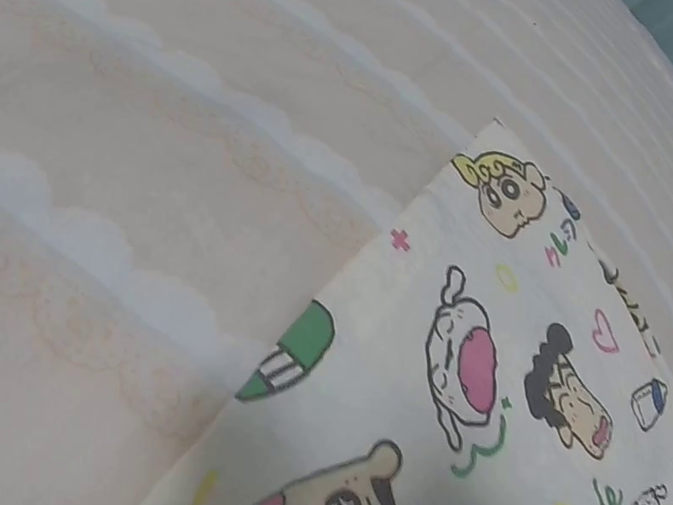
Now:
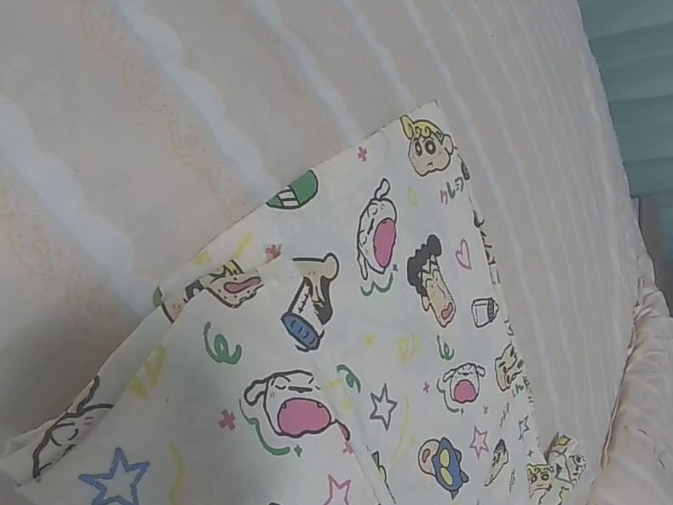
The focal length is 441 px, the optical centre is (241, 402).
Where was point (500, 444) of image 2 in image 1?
out of view
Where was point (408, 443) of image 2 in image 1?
out of view
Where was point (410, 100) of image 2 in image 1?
[459, 131]
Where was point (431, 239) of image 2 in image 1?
[552, 330]
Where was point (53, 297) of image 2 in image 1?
out of view
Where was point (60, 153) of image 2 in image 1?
out of view
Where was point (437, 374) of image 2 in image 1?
out of view
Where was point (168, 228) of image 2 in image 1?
[57, 493]
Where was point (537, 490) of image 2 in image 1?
out of view
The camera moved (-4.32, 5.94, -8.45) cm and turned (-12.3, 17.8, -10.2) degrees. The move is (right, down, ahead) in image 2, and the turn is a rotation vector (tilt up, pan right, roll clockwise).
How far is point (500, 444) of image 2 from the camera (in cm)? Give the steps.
In image 1: out of view, so can't triangulate
Estimated depth: about 36.0 cm
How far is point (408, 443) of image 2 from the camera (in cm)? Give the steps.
In image 1: out of view, so can't triangulate
Estimated depth: about 27.0 cm
